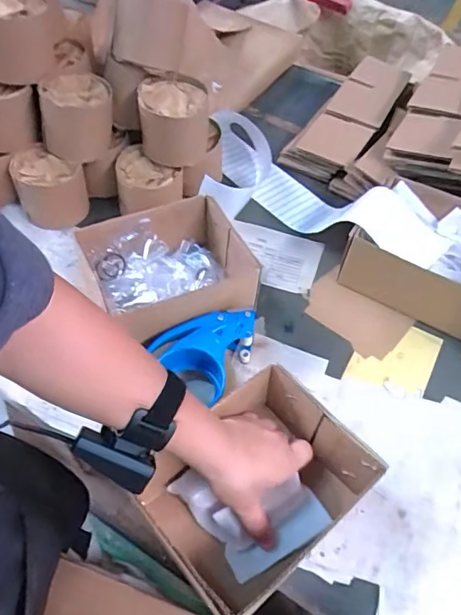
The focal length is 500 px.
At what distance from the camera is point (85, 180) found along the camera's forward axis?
72.1 cm

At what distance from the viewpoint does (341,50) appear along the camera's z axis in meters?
1.395

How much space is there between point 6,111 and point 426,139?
0.604 m

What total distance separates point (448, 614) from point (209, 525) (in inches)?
9.07

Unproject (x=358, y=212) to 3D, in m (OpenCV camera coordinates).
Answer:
(0.181, -0.135, 0.710)

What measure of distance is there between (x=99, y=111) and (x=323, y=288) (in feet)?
1.233

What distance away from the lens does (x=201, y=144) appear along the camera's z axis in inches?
26.18

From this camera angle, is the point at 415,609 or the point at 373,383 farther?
the point at 373,383

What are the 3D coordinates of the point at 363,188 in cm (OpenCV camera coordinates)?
(19.7, -17.7, 74.8)

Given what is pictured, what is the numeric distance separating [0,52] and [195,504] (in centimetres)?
58.3

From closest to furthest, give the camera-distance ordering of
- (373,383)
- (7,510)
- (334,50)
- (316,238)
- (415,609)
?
(7,510) < (415,609) < (373,383) < (316,238) < (334,50)

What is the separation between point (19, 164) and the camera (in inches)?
26.47

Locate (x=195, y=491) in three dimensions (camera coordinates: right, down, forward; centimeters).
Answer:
(-3.4, 17.9, 48.2)

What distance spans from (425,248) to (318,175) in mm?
229

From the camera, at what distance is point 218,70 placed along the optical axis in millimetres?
866

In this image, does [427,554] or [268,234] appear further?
[268,234]

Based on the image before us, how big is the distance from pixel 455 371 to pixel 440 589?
9.73 inches

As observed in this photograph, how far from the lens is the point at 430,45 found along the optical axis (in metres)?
1.192

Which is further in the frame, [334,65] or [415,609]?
[334,65]

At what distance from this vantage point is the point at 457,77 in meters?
0.810

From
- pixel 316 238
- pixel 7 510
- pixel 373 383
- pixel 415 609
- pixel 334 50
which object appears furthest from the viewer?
pixel 334 50

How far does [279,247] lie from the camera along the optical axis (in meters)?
0.719

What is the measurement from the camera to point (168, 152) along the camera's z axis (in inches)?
26.62
